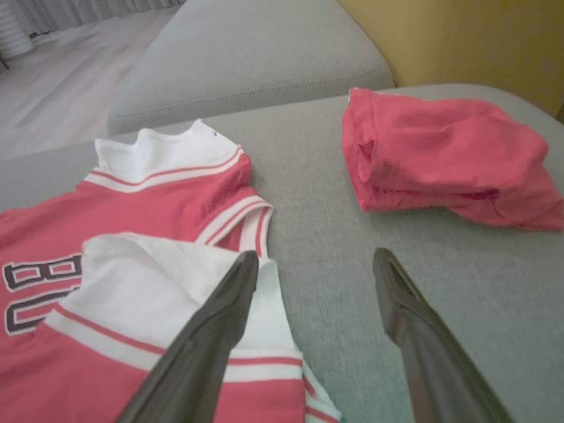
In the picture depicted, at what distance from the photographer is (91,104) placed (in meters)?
1.55

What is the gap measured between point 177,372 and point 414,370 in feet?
0.18

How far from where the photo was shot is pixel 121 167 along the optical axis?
29.6 cm

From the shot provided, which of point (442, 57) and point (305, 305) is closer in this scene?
point (305, 305)

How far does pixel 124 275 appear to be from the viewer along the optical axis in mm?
198

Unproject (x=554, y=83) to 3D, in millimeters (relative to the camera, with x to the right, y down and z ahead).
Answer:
(484, -232, 471)

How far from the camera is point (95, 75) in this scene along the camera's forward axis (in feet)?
6.15

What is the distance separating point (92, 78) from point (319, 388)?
2.21 meters

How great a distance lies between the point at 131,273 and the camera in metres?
0.20

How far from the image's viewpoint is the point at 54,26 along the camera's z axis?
10.472ft

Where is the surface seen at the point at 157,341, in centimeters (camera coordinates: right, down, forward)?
(-7.1, 7.4, 16.5)

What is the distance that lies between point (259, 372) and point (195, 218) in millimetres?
128

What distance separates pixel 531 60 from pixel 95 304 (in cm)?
65.1

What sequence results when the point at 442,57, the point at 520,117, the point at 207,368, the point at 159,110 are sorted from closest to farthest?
the point at 207,368, the point at 520,117, the point at 442,57, the point at 159,110

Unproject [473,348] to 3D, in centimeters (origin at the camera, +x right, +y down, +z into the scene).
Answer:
(10.6, 7.6, 14.4)

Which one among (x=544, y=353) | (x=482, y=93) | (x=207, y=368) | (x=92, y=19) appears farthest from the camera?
(x=92, y=19)

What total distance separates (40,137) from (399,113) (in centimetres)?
164.4

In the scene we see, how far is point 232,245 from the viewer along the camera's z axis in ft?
0.70

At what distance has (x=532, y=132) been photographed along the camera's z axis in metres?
0.21

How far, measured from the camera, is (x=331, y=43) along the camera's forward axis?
573mm

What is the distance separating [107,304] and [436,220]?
230mm

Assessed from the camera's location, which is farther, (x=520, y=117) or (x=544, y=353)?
(x=520, y=117)

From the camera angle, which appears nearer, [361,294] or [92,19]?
[361,294]
